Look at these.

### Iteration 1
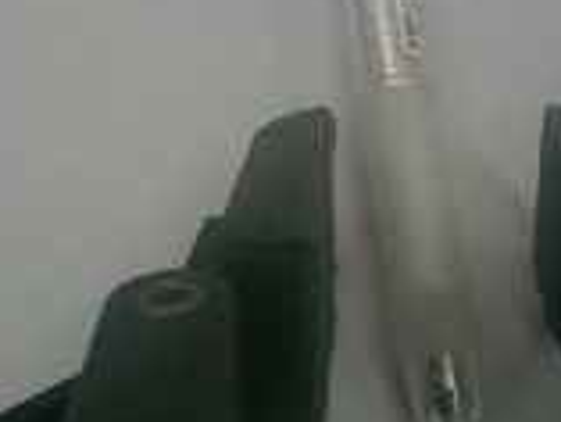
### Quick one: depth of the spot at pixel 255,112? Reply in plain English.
It's 12 centimetres away.

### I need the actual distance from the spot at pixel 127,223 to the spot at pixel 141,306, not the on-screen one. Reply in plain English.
My estimate is 5 centimetres.

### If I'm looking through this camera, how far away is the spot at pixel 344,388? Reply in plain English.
Somewhere near 10 centimetres.

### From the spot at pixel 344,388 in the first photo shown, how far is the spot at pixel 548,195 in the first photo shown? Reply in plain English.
Looks like 4 centimetres.


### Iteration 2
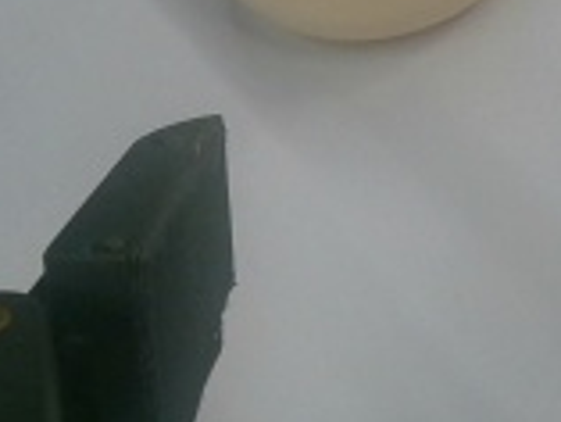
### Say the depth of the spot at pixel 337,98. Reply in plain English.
About 23 centimetres from the camera.

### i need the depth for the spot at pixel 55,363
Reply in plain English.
About 7 centimetres.

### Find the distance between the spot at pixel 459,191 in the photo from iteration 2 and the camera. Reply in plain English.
It's 21 centimetres away.

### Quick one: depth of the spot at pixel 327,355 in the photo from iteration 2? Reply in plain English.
Somewhere near 19 centimetres.

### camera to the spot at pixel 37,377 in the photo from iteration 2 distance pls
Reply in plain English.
It's roughly 7 centimetres from the lens.

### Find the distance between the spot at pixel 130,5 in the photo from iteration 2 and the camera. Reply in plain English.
Roughly 27 centimetres from the viewpoint.

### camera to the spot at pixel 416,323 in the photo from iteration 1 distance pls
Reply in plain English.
9 centimetres.

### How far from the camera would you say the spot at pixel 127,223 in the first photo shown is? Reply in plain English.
12 centimetres.

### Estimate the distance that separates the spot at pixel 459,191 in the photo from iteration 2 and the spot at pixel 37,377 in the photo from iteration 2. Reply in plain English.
Straight line: 15 centimetres.

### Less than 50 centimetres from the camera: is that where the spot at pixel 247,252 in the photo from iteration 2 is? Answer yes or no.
yes

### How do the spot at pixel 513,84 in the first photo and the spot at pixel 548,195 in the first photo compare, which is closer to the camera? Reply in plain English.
Closer: the spot at pixel 548,195 in the first photo

